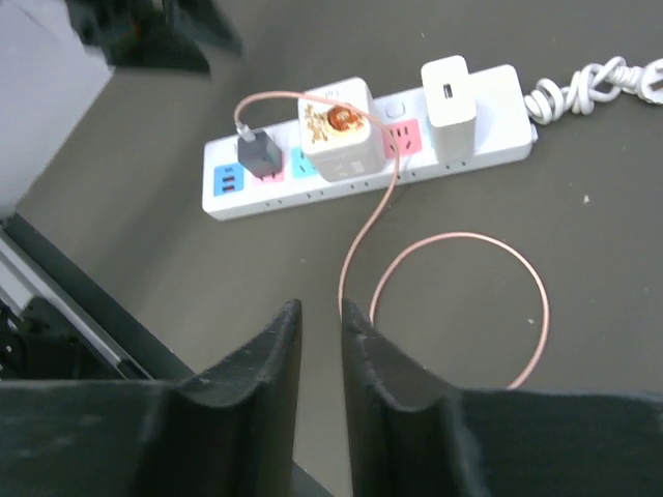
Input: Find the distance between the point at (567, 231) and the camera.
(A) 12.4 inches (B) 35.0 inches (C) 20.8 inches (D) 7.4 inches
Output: A
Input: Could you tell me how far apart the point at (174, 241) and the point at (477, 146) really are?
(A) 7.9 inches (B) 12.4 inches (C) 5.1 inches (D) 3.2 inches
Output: B
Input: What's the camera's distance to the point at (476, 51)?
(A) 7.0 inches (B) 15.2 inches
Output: B
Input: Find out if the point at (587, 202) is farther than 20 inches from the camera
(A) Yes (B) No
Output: B
